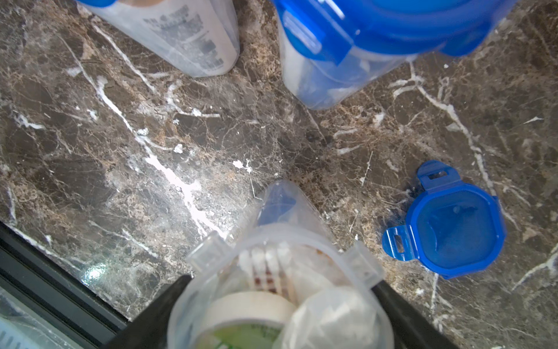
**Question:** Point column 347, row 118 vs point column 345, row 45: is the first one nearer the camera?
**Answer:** no

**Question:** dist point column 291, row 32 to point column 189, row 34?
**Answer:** 0.085m

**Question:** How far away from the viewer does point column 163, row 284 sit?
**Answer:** 0.223m

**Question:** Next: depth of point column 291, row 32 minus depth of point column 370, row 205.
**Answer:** -0.139m

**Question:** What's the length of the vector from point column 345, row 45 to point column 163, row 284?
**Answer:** 0.272m

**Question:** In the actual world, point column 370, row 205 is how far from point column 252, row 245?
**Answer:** 0.175m

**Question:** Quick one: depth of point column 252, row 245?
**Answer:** 0.068m

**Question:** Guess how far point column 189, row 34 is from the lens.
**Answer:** 0.119m

